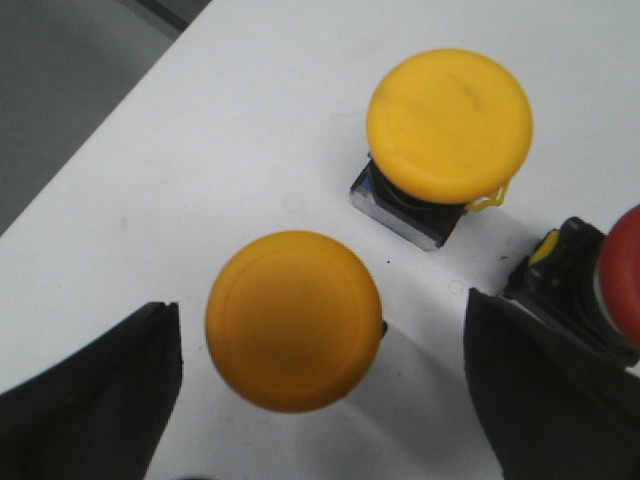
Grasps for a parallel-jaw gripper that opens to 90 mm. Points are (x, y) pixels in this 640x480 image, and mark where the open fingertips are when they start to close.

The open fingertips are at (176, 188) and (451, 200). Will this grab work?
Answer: No

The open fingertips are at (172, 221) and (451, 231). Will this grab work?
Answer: No

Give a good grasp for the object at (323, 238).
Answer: [[270, 441], [332, 212]]

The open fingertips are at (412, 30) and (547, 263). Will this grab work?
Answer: Yes

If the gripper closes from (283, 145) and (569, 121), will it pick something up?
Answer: Yes

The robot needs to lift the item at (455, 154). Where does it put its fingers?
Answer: [[333, 117], [531, 209]]

